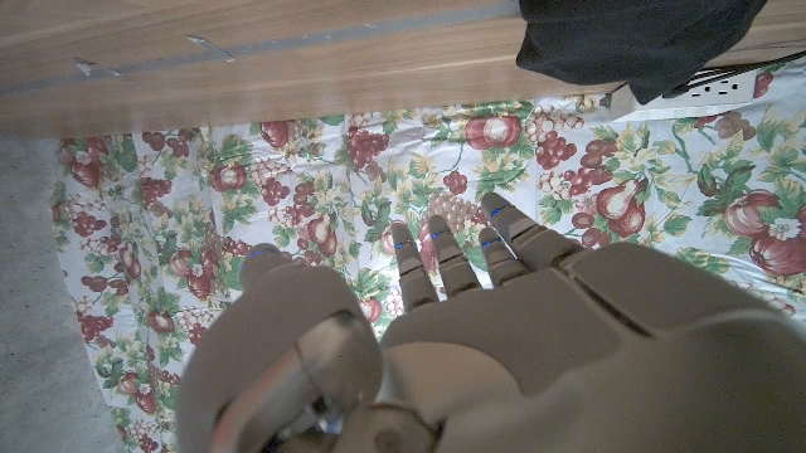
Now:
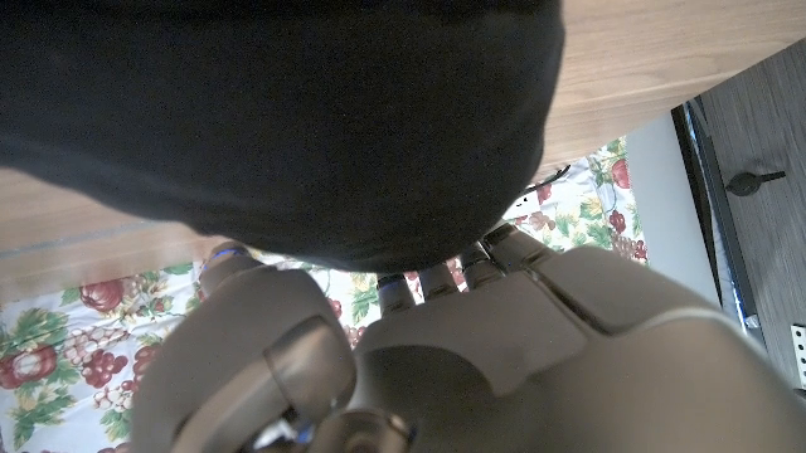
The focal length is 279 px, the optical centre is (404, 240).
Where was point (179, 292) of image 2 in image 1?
[330, 141]
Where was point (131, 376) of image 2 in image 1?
[292, 204]
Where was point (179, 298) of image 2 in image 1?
[330, 147]
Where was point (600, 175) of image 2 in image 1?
out of view
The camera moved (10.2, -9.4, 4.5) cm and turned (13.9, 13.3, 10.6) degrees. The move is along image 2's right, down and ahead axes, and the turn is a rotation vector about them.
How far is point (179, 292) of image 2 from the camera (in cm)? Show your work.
Same point in image 1: (330, 141)
Lens distortion: small, but non-square pixels can throw off triangulation
Depth by eye ~ 50.7 cm
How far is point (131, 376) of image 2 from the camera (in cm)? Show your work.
Same point in image 1: (292, 204)
Lens distortion: small, but non-square pixels can throw off triangulation
Depth by eye ~ 49.2 cm
